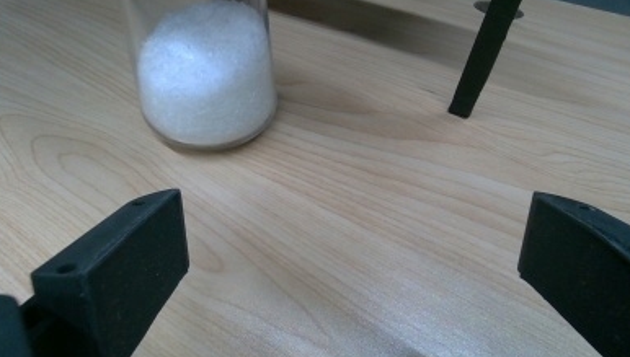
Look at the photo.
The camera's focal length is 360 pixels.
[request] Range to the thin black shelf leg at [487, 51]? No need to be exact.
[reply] The camera is 153 millimeters from the thin black shelf leg at [487, 51].
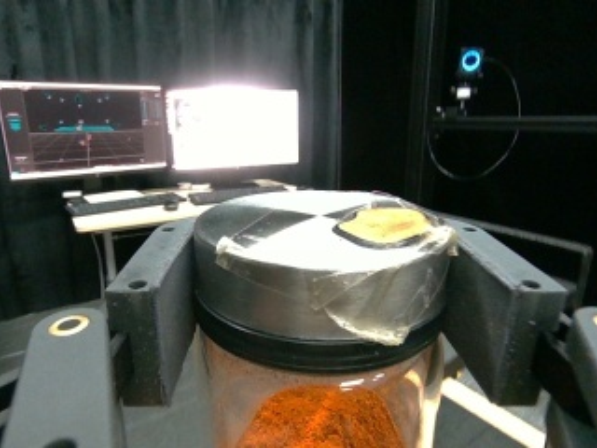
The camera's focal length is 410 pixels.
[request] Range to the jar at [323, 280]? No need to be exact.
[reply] The camera is 71 millimeters from the jar at [323, 280].
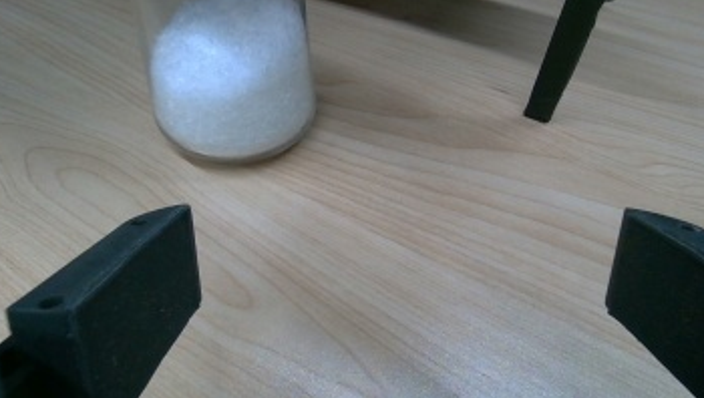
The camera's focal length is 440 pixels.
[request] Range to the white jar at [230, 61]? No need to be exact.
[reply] The camera is 127 millimeters from the white jar at [230, 61].
